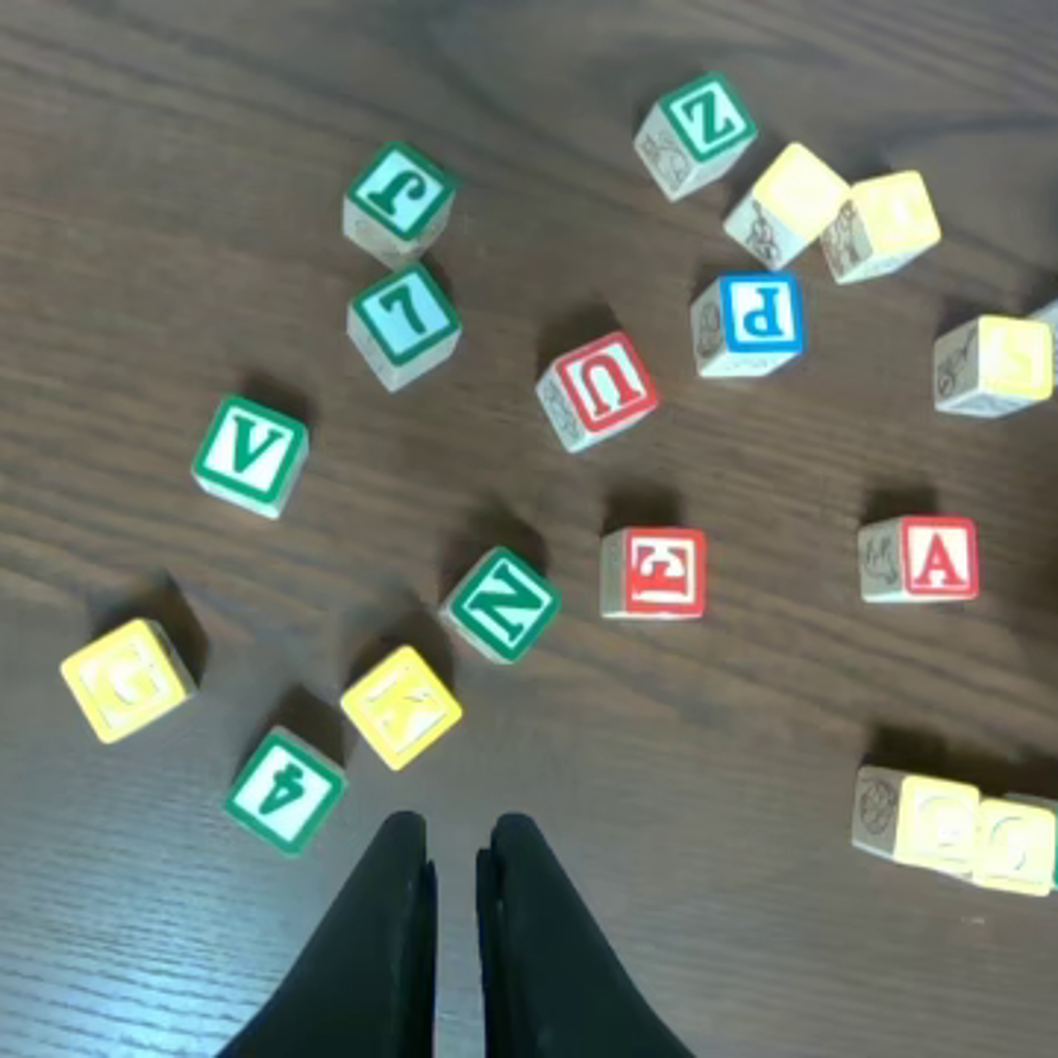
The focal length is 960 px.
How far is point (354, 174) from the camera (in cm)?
37.1
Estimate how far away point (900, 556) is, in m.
0.346
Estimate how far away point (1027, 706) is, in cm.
37.4
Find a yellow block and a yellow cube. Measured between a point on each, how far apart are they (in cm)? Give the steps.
Yellow block: at (401, 706), depth: about 31.5 cm
Yellow cube: at (127, 674), depth: about 30.6 cm
Difference in the image plane: about 8.8 cm
Depth difference = 31.5 - 30.6 = 0.9 cm
Total distance = sqrt(difference in the image plane^2 + depth difference^2) = sqrt(8.8^2 + 0.9^2) = 8.8 cm
